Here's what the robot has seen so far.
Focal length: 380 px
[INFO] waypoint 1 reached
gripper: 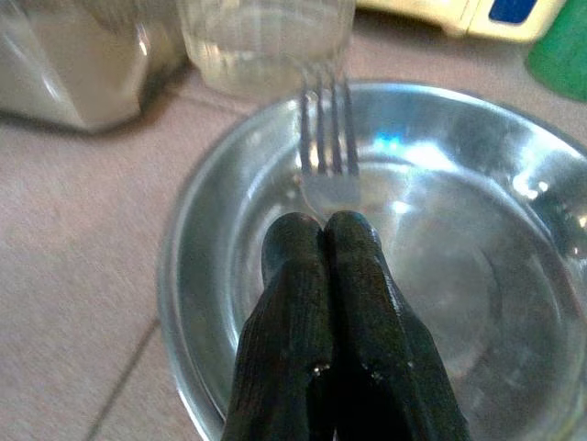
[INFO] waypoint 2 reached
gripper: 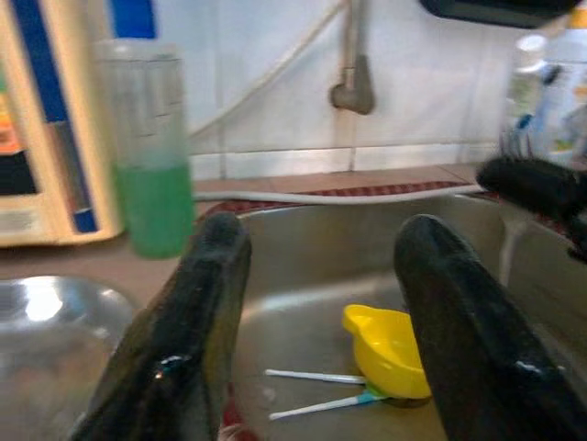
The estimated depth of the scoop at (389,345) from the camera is 370 millimeters.
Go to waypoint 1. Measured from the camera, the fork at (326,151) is 160 millimeters away.
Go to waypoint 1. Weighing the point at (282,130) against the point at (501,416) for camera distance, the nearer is the point at (501,416).
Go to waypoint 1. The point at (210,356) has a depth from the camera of 116 millimeters.
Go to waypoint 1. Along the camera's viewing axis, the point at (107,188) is 161 millimeters out.
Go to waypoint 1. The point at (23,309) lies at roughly 132 millimeters from the camera.
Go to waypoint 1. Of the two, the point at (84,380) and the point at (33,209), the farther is the point at (33,209).
